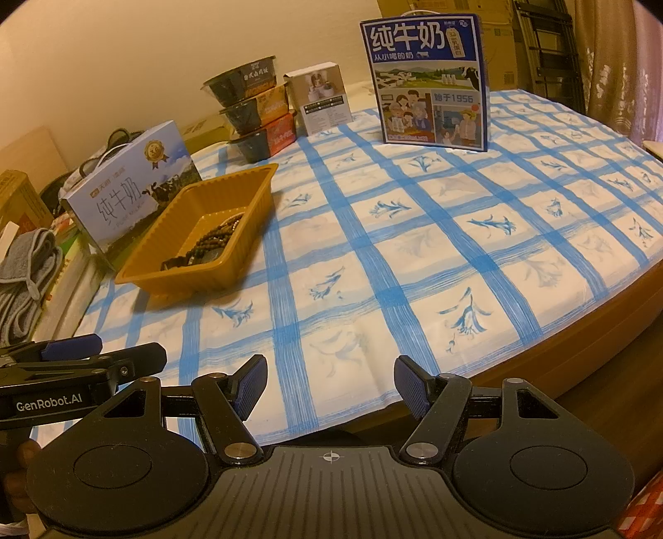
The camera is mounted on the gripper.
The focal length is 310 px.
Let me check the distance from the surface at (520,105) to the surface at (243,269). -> Straight-line distance, the surface at (520,105) to the surface at (243,269): 93cm.
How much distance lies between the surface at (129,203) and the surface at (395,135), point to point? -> The vector from the surface at (129,203) to the surface at (395,135) has a length of 56cm.
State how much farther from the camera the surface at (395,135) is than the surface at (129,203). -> The distance from the camera to the surface at (395,135) exceeds that to the surface at (129,203) by 11cm.
